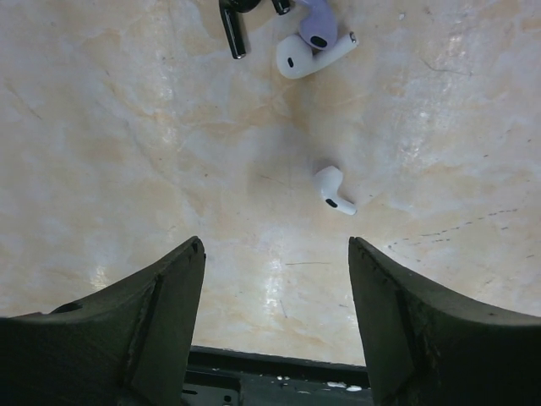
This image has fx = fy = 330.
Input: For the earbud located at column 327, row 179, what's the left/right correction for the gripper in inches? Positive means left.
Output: -1.0
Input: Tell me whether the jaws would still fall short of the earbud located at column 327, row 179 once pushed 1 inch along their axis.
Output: yep
